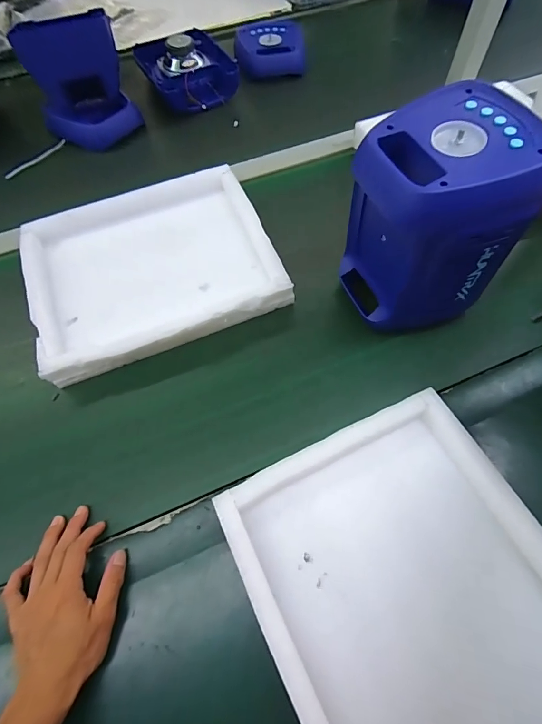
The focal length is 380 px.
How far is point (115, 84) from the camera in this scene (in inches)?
29.66

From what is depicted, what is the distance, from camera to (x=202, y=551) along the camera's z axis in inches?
16.24

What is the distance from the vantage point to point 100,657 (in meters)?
0.356

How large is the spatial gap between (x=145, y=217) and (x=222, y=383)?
34.7cm

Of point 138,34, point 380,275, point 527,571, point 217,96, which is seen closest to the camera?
point 527,571

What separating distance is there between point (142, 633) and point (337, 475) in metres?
0.255

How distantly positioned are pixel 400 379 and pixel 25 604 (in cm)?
50.0

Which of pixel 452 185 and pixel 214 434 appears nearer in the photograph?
pixel 452 185

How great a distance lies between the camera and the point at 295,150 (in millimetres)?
733

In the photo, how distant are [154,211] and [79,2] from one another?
2.824 feet

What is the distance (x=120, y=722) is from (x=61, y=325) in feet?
1.480

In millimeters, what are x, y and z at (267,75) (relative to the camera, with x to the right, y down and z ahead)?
(-7, -668, 875)

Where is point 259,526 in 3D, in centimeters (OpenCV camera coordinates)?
(-1.2, 17.2, 39.3)

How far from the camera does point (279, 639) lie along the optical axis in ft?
1.125

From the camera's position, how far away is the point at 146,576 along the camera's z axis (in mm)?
407

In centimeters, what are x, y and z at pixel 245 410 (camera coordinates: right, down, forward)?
(-3.5, 6.7, 51.5)

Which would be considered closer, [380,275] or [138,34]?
[380,275]

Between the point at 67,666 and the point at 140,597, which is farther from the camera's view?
the point at 140,597

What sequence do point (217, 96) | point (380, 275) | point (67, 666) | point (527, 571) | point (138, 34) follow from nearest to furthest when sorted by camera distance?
point (67, 666) → point (527, 571) → point (380, 275) → point (217, 96) → point (138, 34)

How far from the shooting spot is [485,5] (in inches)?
25.32

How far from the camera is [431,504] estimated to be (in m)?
0.420

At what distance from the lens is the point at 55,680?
1.083 ft

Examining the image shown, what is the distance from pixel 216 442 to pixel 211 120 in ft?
2.560
